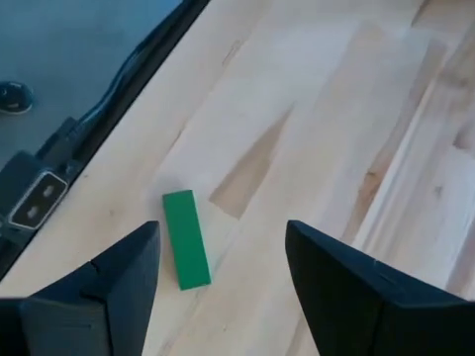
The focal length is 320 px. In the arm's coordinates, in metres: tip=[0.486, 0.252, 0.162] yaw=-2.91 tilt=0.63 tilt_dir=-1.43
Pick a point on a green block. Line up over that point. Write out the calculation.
Green block: pixel (187, 240)
Spot straight below the gripper: (197, 253)
Offset right in the image: about -0.008 m
Offset up in the image: about 0.010 m
Image right, in the arm's axes = (cos(yaw), sin(yaw)) = (cos(-2.91), sin(-2.91)) = (-0.973, -0.230)
Image up, in the arm's axes = (-sin(yaw), cos(yaw)) = (0.230, -0.973)
Move = offset right * image right + offset up * image up = -0.008 * (-0.973, -0.230) + 0.010 * (0.230, -0.973) = (0.010, -0.008) m
New position = tip + move = (0.486, 0.252) + (0.010, -0.008) = (0.496, 0.244) m
Length of the move = sqrt(0.010^2 + (-0.008)^2) = 0.013 m
Lined up before the move (within 0.02 m)? 0.013 < 0.02, so yes
